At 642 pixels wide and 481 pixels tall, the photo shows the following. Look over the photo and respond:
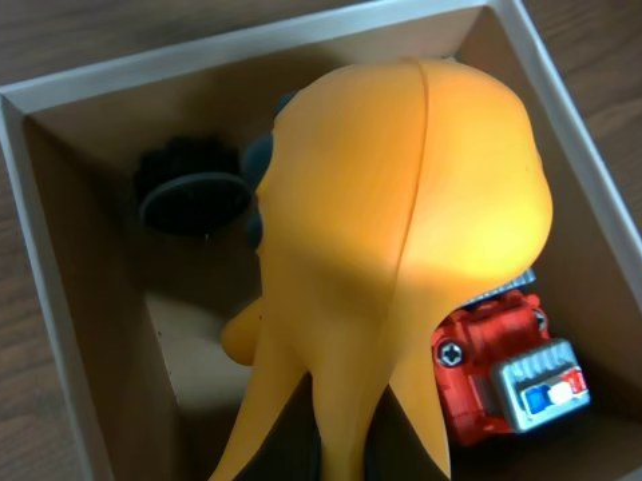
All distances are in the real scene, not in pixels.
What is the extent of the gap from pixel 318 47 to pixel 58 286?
120 millimetres

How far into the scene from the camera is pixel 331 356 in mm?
76

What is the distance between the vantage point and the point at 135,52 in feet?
0.829

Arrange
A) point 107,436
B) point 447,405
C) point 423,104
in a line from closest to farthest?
point 423,104 → point 107,436 → point 447,405

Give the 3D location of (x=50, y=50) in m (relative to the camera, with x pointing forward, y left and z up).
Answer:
(0.248, 0.152, 0.107)

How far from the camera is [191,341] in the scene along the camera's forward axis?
0.219 metres

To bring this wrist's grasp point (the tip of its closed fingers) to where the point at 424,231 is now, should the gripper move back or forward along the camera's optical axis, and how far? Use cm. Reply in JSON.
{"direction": "back", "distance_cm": 1.8}

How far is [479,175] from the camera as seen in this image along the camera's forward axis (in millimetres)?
82

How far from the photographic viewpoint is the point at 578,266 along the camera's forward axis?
169mm

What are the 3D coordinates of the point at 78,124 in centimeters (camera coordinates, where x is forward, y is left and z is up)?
(15.7, 8.6, 4.1)

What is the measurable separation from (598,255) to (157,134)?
0.593ft

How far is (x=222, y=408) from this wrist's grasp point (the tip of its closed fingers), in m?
0.137

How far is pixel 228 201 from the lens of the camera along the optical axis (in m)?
0.204

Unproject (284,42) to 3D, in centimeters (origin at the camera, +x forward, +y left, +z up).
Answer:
(15.6, 1.3, 7.1)

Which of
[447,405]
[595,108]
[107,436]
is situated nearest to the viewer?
[107,436]

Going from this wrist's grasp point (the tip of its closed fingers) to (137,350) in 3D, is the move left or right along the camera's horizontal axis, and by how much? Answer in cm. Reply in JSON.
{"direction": "left", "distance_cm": 7.8}

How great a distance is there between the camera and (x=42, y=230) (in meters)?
0.129

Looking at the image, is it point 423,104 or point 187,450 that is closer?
point 423,104

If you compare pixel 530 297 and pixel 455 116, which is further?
pixel 530 297

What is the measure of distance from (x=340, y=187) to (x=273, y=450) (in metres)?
0.045

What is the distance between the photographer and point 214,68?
0.154 meters

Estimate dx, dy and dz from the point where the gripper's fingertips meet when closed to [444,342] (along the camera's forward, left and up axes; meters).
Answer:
(0.075, -0.046, -0.007)

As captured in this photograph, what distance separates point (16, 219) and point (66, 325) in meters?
0.135

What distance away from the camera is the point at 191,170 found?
0.186m

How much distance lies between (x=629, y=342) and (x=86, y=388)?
184 mm

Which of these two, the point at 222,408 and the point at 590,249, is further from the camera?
the point at 222,408
